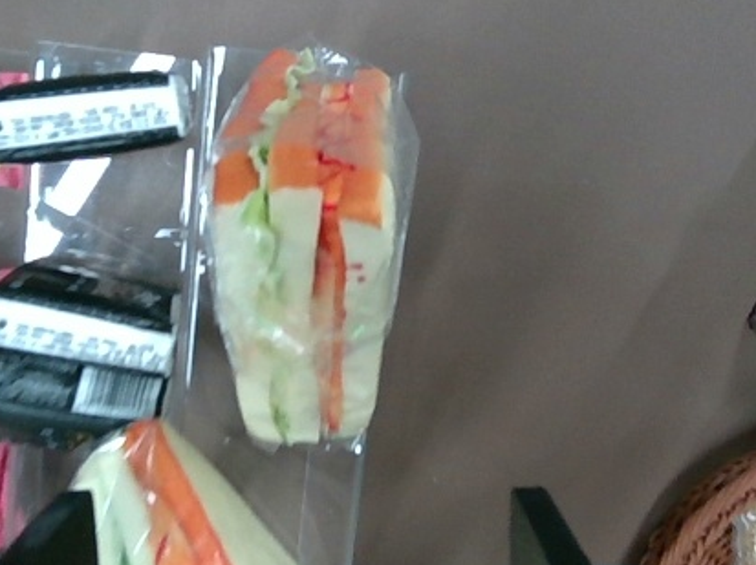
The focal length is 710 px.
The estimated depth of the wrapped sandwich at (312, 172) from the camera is 17.3 cm.
